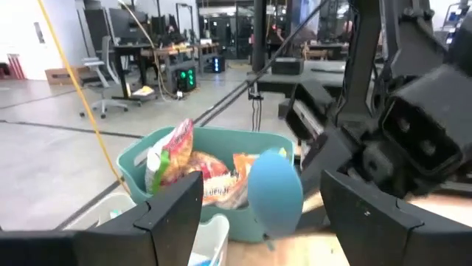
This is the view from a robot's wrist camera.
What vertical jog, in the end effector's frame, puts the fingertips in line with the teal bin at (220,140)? Down by 119 mm.
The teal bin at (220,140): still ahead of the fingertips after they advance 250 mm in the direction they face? Yep.
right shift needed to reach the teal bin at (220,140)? Nope.
